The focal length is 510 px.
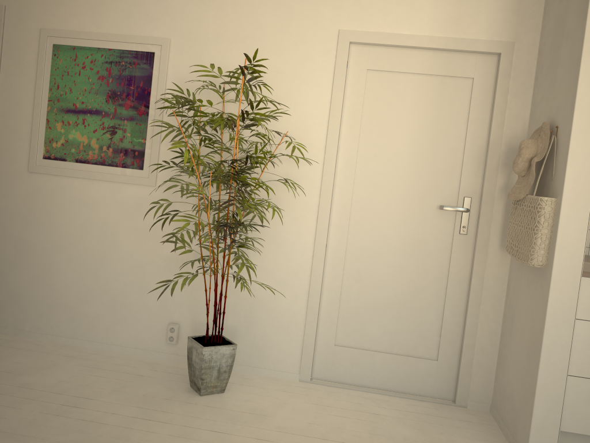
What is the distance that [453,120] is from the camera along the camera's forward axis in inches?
113

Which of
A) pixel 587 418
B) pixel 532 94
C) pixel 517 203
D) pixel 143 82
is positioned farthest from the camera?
pixel 143 82

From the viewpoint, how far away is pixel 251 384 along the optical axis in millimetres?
2854

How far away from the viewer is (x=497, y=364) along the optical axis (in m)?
2.82

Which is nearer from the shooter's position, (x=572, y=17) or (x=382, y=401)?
(x=572, y=17)

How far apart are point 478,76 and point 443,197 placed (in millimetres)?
693

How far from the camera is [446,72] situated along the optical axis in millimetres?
2853

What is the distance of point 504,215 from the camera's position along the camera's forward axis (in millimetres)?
2810

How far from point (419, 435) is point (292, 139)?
1688 millimetres

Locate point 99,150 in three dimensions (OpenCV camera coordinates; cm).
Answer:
(-118, -41, 309)

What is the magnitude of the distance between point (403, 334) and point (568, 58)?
1.65 m

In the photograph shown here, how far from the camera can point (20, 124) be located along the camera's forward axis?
3160mm

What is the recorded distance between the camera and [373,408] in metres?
2.71

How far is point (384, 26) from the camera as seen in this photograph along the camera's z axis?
2.86 meters

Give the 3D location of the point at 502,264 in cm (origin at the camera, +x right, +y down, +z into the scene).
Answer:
(114, 26, 282)

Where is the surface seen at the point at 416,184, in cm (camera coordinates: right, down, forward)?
(69, -19, 290)

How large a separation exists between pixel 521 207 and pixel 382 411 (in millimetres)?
1260

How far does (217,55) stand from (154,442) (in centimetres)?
207

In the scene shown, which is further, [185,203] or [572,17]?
[185,203]

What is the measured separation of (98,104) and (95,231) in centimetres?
76

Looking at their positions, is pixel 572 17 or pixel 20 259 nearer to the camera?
pixel 572 17

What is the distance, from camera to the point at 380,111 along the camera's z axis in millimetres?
2914

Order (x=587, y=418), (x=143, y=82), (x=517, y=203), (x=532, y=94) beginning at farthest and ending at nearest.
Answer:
(x=143, y=82)
(x=532, y=94)
(x=517, y=203)
(x=587, y=418)
